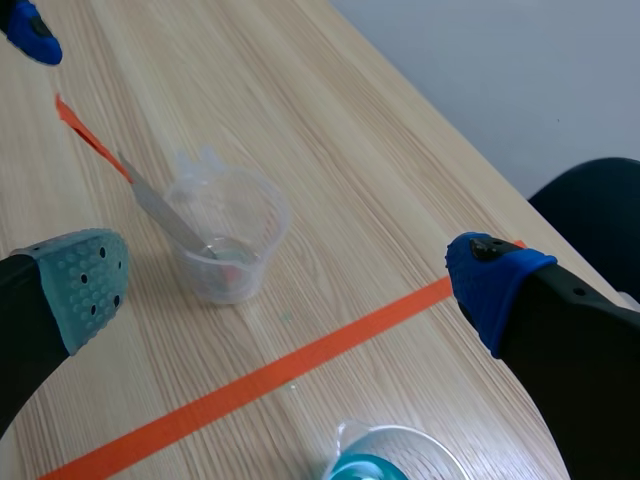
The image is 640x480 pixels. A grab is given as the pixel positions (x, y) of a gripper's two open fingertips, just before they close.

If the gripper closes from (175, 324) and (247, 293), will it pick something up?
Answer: No

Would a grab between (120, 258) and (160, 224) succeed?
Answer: No

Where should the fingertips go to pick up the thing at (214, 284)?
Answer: [[177, 288], [201, 253]]

